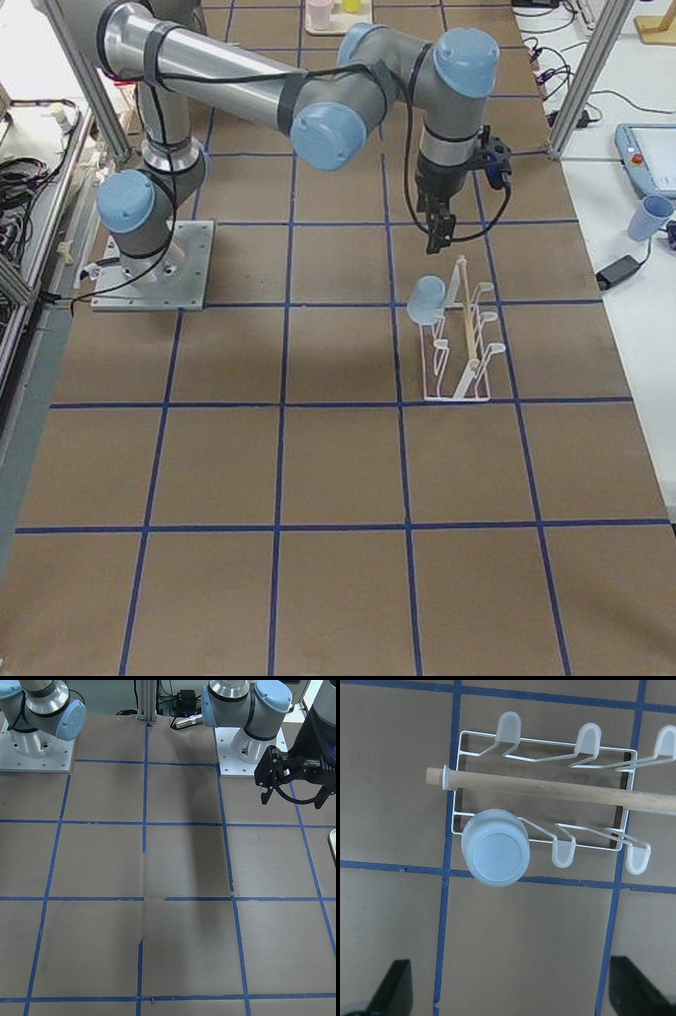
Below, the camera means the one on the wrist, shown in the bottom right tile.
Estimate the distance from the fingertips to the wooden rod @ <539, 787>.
Around 151 millimeters
